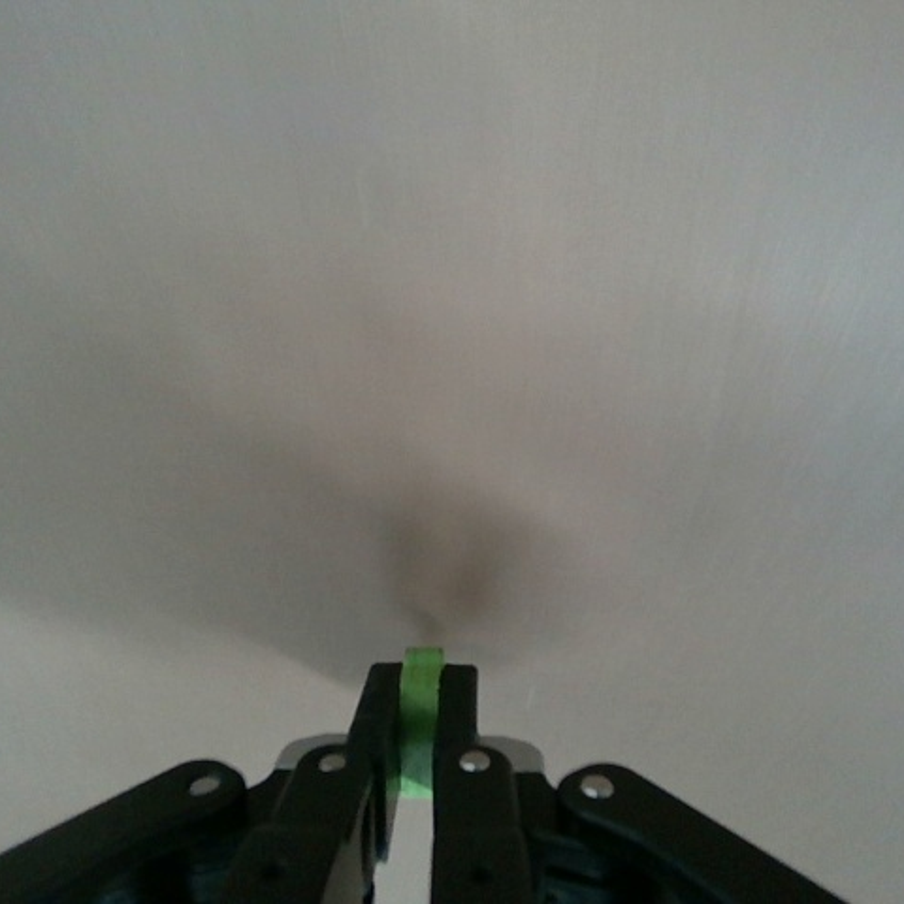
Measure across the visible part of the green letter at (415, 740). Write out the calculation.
True span: about 2.9 cm
Opposite edges: (411, 795), (424, 648)
Span in pixels = sqrt((424 - 411)^2 + (795 - 648)^2) = 148 px
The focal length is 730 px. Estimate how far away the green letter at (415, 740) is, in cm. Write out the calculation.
Depth = focal length * true span / span in pixels = 730 * 2.9 / 148 = 14.3 cm
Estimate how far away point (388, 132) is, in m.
0.13
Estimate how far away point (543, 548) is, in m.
0.16
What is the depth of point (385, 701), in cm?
14.3
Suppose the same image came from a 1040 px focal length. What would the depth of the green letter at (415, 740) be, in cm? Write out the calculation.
Depth = focal length * true span / span in pixels = 1040 * 2.9 / 148 = 20.4 cm
